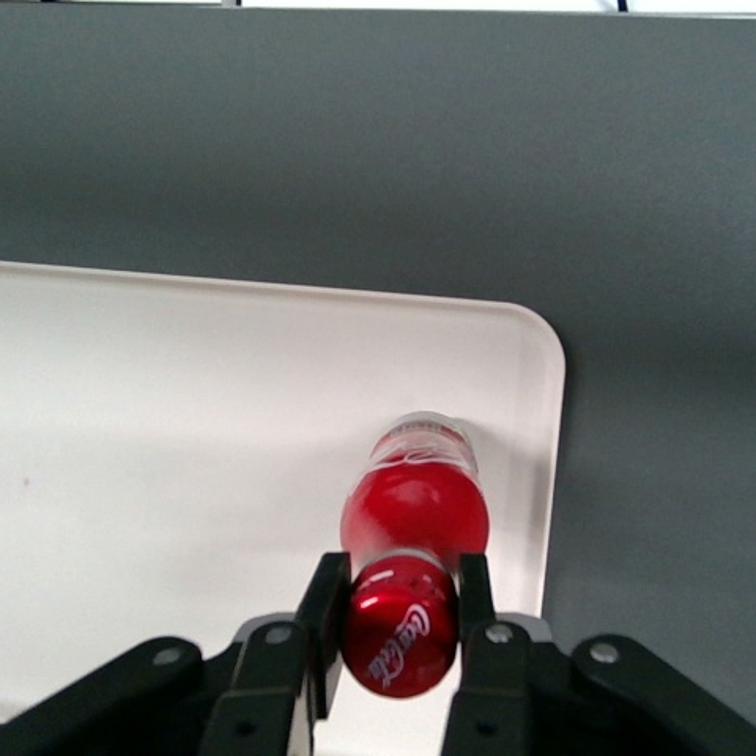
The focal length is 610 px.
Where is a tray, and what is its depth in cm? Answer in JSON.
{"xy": [148, 441], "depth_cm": 35.3}
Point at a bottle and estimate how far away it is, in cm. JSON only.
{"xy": [415, 512], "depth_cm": 17.8}
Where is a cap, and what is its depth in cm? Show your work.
Location: (400, 630)
Edges: (386, 694), (420, 555)
Size in the image = √((420 - 386)² + (694 - 555)²) = 143 px
True size ≈ 3.0 cm
Depth = focal length × true size / size in the image = 610 × 3.0 / 143 = 12.8 cm
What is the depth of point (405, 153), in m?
0.342
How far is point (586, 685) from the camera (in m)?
0.098
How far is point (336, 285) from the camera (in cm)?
34.4
